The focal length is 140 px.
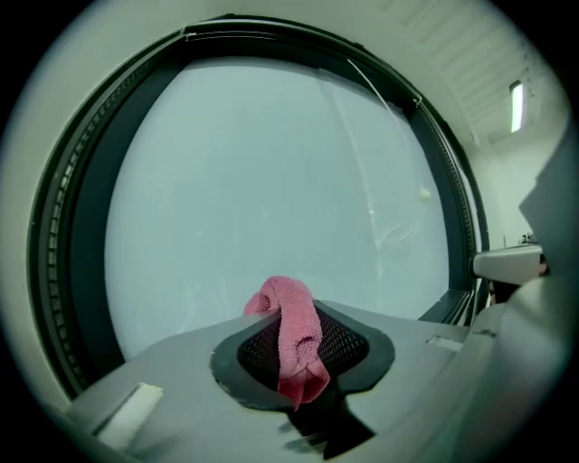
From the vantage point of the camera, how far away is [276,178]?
0.557 feet

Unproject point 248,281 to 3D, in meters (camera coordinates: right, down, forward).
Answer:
(-0.047, 0.055, 0.142)

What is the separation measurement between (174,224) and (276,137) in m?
0.181

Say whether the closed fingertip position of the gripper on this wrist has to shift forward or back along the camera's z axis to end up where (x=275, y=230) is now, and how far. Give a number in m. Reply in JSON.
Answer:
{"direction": "forward", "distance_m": 0.049}

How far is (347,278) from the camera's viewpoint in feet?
0.576

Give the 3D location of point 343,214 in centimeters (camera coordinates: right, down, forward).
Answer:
(7.6, -2.5, 18.8)

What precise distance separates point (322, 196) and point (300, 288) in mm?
130

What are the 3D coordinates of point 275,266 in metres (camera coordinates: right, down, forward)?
(-0.017, 0.039, 0.153)

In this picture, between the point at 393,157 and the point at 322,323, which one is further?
the point at 393,157

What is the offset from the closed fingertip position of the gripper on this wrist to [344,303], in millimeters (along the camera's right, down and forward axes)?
(66, 45, 59)

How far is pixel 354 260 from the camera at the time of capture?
182mm

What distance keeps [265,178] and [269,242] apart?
82 millimetres

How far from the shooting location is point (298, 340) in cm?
7.8

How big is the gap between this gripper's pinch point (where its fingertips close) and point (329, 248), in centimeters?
8.4

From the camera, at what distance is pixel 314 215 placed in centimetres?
17.6

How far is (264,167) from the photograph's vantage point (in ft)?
0.551

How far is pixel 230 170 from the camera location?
0.511ft

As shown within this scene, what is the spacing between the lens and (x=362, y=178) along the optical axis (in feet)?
0.693

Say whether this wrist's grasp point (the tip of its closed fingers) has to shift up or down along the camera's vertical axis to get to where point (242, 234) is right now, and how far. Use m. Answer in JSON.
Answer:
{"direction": "up", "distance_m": 0.051}

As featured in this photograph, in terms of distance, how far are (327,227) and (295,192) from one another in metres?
0.063

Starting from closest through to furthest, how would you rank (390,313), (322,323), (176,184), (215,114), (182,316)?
(322,323) < (182,316) < (176,184) < (215,114) < (390,313)

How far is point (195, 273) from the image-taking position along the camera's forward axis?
12.9 centimetres

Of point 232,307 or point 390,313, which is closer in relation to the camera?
point 232,307

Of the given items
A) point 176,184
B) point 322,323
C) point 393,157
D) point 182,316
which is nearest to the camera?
point 322,323

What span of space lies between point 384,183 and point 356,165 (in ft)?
0.230

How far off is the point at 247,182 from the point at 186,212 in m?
0.081
